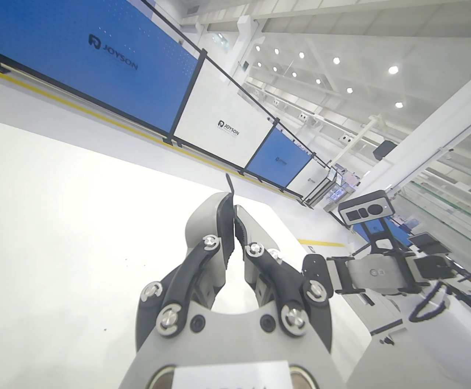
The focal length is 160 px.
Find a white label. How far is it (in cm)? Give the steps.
Pixel: (260, 374)
Edge pixels: (174, 374), (289, 374)
Span in pixels = 289 - 174 = 115 px
Actual span ≈ 3.6 cm
Depth = focal length · actual span / span in pixels = 160 · 3.6 / 115 = 5.0 cm
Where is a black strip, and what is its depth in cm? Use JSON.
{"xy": [203, 53], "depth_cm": 161.3}
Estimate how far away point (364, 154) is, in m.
4.139
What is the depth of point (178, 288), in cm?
6.9
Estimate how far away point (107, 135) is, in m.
1.461
